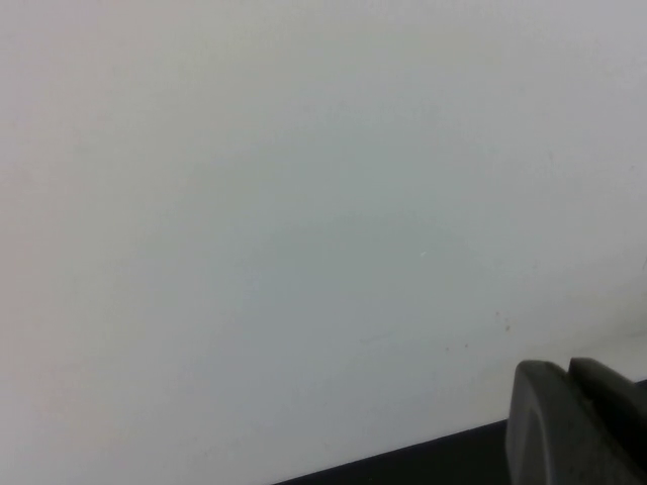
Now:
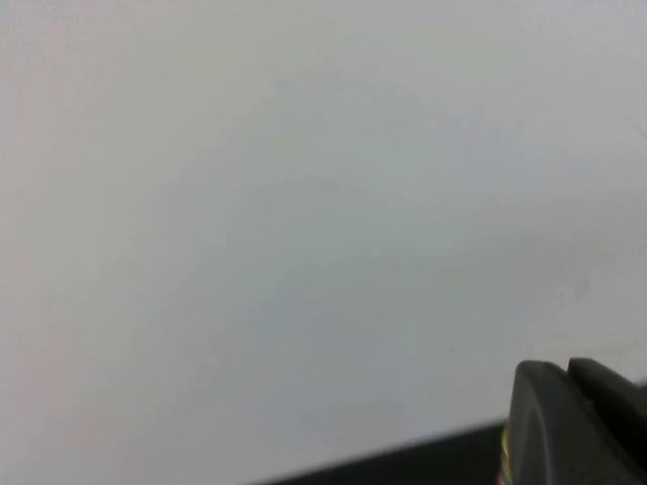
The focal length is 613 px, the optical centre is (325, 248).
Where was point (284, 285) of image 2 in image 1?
[323, 269]
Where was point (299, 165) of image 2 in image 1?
[335, 139]
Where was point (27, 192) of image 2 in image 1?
[50, 179]
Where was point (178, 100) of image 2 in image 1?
[203, 74]
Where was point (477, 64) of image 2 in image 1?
[529, 18]
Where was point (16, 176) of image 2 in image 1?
[38, 163]
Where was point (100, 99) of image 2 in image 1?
[120, 77]
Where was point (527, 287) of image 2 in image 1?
[587, 263]
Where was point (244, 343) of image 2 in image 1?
[283, 331]
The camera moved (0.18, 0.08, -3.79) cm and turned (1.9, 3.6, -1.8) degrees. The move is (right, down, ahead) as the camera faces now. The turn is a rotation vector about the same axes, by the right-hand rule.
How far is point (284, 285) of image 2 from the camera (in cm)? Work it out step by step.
Same point in image 1: (323, 269)
Lens distortion: small
With the camera's turn undone = (323, 269) rotated by (-1.9, -3.6, 1.8) degrees = (283, 289)
Parallax in y = 289 - 285 = 4 px, too small to triangulate
Estimated depth ≈ 57.3 cm
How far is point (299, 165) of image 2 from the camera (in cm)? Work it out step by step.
Same point in image 1: (335, 139)
Lens distortion: small
With the camera's turn undone = (335, 139) rotated by (-1.9, -3.6, 1.8) degrees = (300, 160)
Parallax in y = 160 - 165 = -5 px, too small to triangulate
Estimated depth ≈ 53.3 cm
